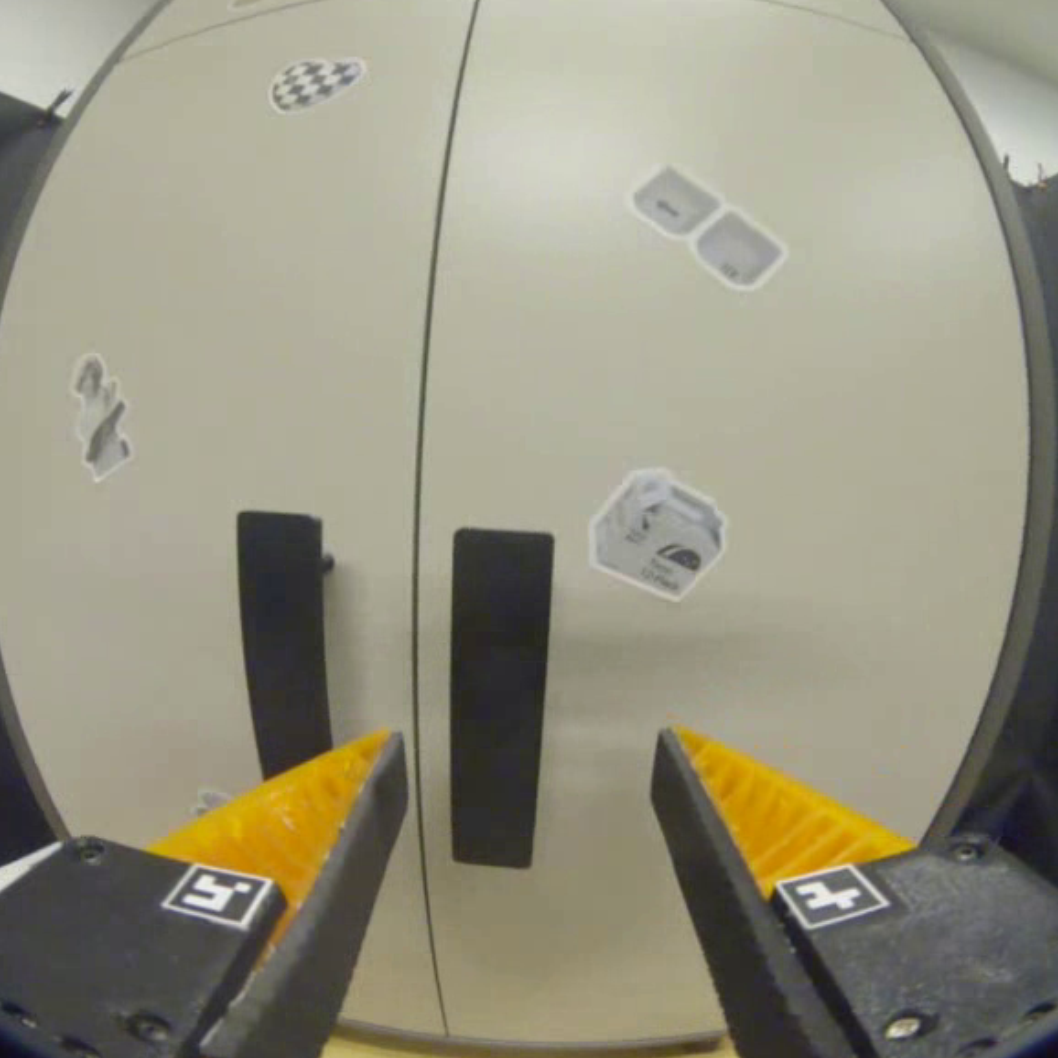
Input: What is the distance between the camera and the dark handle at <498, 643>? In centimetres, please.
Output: 18.4 cm.
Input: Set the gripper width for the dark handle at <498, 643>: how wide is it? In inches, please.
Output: 1.2 in.
